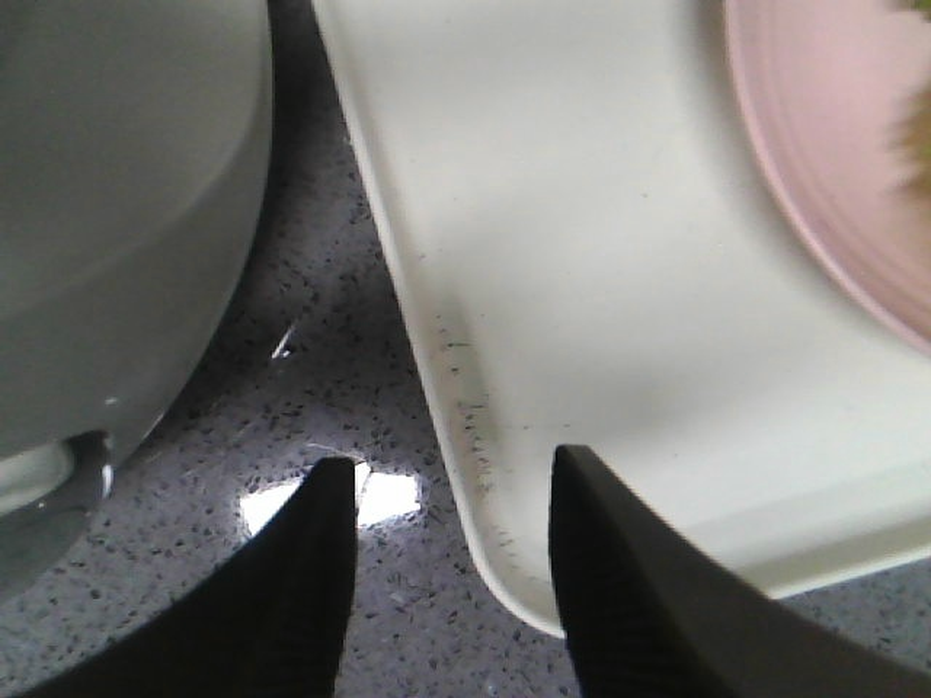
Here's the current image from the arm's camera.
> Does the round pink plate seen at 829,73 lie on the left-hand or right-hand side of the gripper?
right
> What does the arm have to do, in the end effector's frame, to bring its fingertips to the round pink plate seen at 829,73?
right 4.1 inches, up 2.4 inches, forward 4.0 inches
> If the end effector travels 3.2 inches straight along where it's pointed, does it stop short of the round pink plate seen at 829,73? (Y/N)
Y
